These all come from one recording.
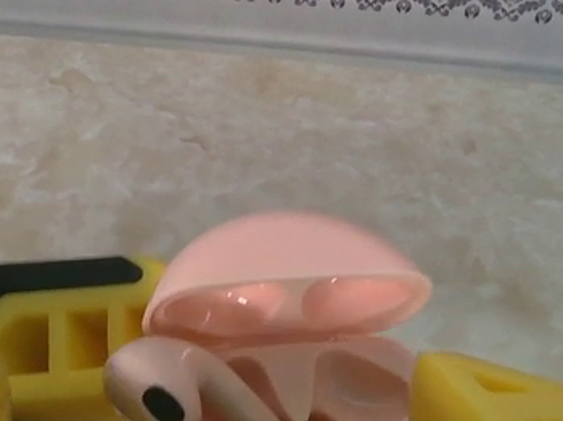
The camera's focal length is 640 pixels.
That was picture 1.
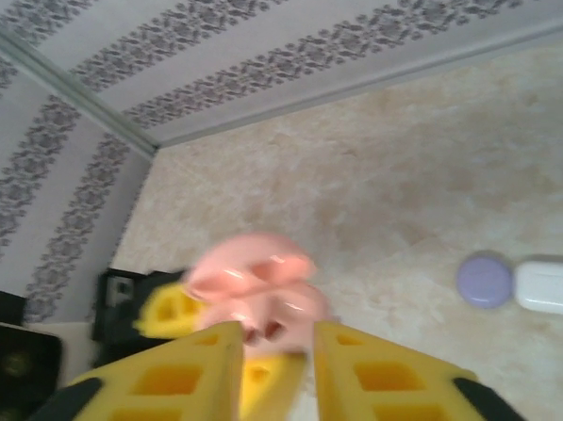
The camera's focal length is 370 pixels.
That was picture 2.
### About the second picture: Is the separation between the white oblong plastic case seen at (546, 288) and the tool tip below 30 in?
Yes.

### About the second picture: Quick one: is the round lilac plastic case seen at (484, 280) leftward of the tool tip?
No.

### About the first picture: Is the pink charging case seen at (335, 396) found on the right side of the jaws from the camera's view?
Yes.

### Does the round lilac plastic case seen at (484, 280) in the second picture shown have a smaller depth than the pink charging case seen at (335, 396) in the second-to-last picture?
No.

